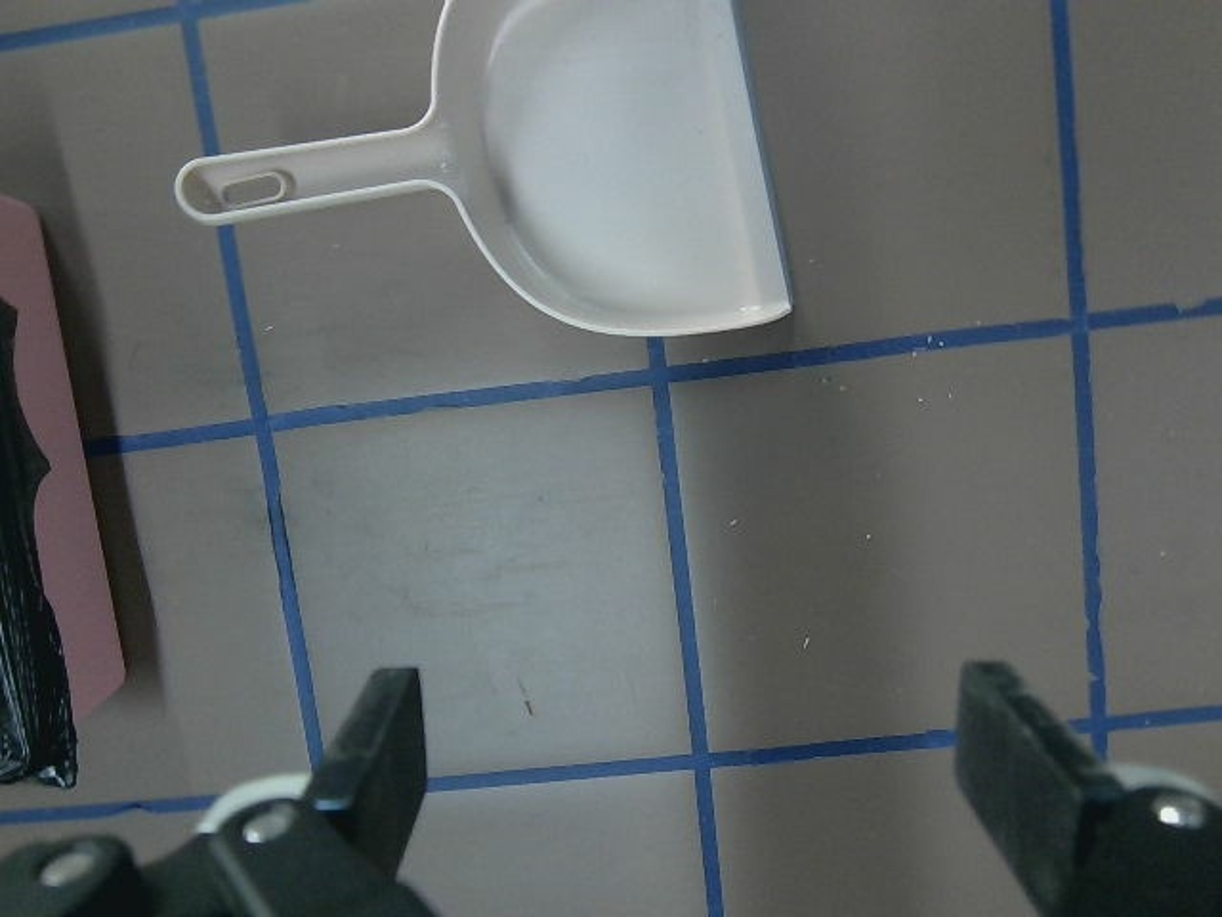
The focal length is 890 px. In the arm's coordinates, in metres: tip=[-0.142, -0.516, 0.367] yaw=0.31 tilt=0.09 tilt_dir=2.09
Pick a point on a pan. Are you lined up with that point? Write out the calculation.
Pan: at (587, 128)
Spot straight below the gripper: (672, 447)
Offset right in the picture ≈ -0.046 m
Offset up in the picture ≈ 0.180 m
Picture right, in the arm's axes = (cos(yaw), sin(yaw)) = (cos(0.31), sin(0.31)) = (0.952, 0.305)
Picture up, in the arm's axes = (-sin(yaw), cos(yaw)) = (-0.305, 0.952)
Move = offset right × picture right + offset up × picture up = -0.046 × (0.952, 0.305) + 0.180 × (-0.305, 0.952) = (-0.099, 0.157) m
New position = tip + move = (-0.142, -0.516) + (-0.099, 0.157) = (-0.241, -0.359) m
Distance to move = √((-0.099)² + 0.157²) = 0.186 m
Lined up (within 0.02 m)? 0.186 ≥ 0.02, so no
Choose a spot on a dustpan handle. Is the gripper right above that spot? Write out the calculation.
Dustpan handle: at (325, 172)
Spot straight below the gripper: (672, 447)
Offset right in the picture ≈ -0.170 m
Offset up in the picture ≈ 0.146 m
Picture right, in the arm's axes = (cos(yaw), sin(yaw)) = (cos(0.31), sin(0.31)) = (0.952, 0.305)
Picture up, in the arm's axes = (-sin(yaw), cos(yaw)) = (-0.305, 0.952)
Move = offset right × picture right + offset up × picture up = -0.170 × (0.952, 0.305) + 0.146 × (-0.305, 0.952) = (-0.206, 0.087) m
New position = tip + move = (-0.142, -0.516) + (-0.206, 0.087) = (-0.348, -0.429) m
Distance to move = √((-0.206)² + 0.087²) = 0.224 m
Lined up (within 0.02 m)? 0.224 ≥ 0.02, so no
